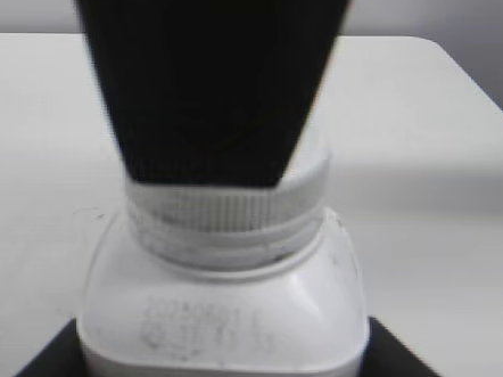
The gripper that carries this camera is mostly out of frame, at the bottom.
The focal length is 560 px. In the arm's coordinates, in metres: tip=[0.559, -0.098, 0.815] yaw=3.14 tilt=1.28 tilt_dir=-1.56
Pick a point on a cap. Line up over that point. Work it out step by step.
Cap: at (225, 220)
Spot straight below the gripper: (222, 361)
Gap right in the picture ≈ 0.001 m
Gap up in the picture ≈ -0.002 m
Picture right, in the arm's axes = (cos(yaw), sin(yaw)) = (cos(3.14), sin(3.14)) = (-1.000, 0.002)
Picture up, in the arm's axes = (-sin(yaw), cos(yaw)) = (-0.002, -1.000)
Move = gap right × picture right + gap up × picture up = 0.001 × (-1.000, 0.002) + (-0.002) × (-0.002, -1.000) = (-0.001, 0.002) m
Target = tip + move = (0.559, -0.098) + (-0.001, 0.002) = (0.558, -0.096) m
Distance to move = √((-0.001)² + 0.002²) = 0.002 m
Lined up before the move (within 0.02 m)? 0.002 < 0.02, so yes
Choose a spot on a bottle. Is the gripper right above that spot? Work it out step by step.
Bottle: at (221, 362)
Spot straight below the gripper: (222, 361)
Gap right in the picture ≈ 0.000 m
Gap up in the picture ≈ -0.015 m
Picture right, in the arm's axes = (cos(yaw), sin(yaw)) = (cos(3.14), sin(3.14)) = (-1.000, 0.002)
Picture up, in the arm's axes = (-sin(yaw), cos(yaw)) = (-0.002, -1.000)
Move = gap right × picture right + gap up × picture up = 0.000 × (-1.000, 0.002) + (-0.015) × (-0.002, -1.000) = (0.000, 0.015) m
Target = tip + move = (0.559, -0.098) + (0.000, 0.015) = (0.559, -0.083) m
Distance to move = √(0.000² + 0.015²) = 0.015 m
Lined up (within 0.02 m)? 0.015 < 0.02, so yes
